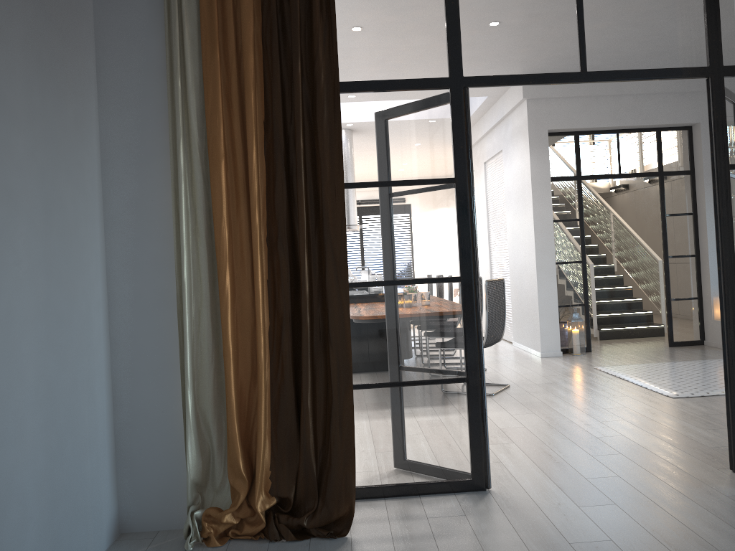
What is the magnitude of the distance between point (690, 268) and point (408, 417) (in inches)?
234

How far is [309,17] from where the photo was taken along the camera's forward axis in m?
2.98

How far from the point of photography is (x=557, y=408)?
16.3 ft

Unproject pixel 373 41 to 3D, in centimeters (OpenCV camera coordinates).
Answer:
(3, -113, 330)

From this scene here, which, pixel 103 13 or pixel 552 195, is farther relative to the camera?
pixel 552 195

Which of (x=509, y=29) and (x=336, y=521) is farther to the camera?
(x=509, y=29)

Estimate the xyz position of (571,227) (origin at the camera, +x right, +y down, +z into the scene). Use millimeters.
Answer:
(2494, -380, 7773)

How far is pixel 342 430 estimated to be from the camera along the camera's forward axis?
2.82 m

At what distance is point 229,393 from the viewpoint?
286cm

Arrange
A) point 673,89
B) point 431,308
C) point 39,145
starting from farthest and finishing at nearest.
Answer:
1. point 673,89
2. point 431,308
3. point 39,145

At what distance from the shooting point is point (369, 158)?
3.29 meters

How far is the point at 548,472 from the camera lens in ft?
11.5

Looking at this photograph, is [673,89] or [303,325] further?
[673,89]

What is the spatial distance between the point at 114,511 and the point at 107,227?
1.32 meters

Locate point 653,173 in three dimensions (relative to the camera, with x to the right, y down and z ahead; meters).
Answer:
(3.51, -1.04, 7.82)

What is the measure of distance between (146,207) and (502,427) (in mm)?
2872

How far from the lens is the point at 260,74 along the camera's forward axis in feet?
9.85

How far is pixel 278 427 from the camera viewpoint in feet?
9.58

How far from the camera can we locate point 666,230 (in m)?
7.81

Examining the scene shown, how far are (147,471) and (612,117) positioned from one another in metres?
6.66

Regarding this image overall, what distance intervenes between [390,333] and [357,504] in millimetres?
870

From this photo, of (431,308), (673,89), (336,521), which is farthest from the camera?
(673,89)

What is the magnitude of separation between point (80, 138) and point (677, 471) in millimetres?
3429
